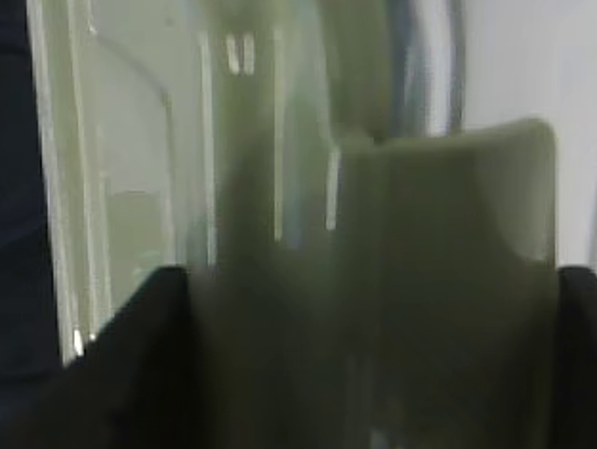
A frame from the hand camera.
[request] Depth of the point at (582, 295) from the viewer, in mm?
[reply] 105 mm
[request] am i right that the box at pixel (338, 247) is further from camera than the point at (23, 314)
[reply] nope
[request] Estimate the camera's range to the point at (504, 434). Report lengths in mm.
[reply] 105 mm
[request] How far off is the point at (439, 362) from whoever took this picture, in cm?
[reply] 9.7 cm
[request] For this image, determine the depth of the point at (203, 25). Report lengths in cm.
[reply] 9.4 cm
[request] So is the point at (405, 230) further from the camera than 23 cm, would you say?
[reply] nope
